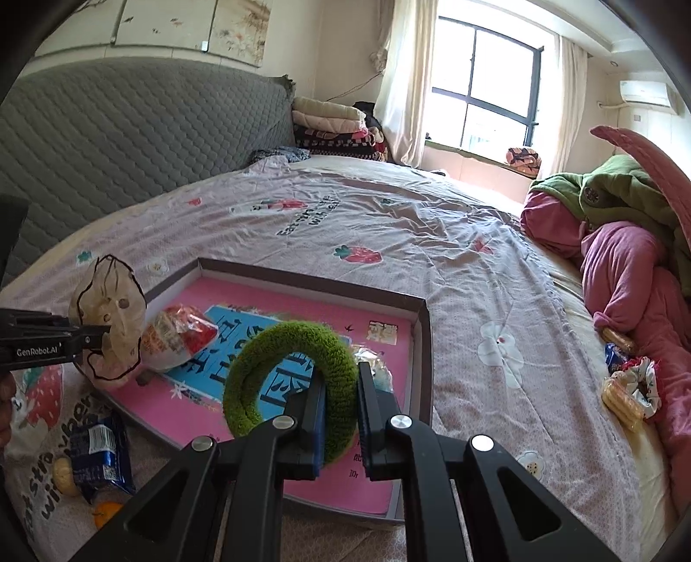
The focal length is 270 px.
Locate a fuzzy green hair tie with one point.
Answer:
[294, 376]

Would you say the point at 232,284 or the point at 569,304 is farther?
the point at 569,304

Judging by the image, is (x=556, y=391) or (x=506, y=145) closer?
(x=556, y=391)

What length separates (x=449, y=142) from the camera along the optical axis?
8.762 feet

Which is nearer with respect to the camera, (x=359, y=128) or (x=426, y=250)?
(x=426, y=250)

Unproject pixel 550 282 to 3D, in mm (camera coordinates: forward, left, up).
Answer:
(426, -430, 43)

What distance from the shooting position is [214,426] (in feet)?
0.542

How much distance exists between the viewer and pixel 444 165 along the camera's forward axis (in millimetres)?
2334

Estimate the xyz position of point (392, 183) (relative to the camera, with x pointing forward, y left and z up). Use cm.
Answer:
(99.2, -20.1, 48.7)

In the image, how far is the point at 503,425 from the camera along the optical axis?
185 mm

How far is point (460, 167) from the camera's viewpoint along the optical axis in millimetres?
2297

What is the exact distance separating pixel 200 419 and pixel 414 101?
275.6 centimetres

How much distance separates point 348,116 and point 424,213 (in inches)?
55.50

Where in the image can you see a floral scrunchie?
(644, 381)

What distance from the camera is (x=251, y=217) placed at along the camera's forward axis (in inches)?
19.81

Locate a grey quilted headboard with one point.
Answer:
(130, 143)

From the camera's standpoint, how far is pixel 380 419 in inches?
3.14

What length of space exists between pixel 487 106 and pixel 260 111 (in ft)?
9.418

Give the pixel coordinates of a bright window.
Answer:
(484, 87)

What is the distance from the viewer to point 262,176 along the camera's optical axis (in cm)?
79.5

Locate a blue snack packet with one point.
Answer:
[102,450]

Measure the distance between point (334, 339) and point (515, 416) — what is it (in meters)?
0.206

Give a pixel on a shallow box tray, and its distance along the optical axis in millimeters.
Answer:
(421, 346), 242 millimeters
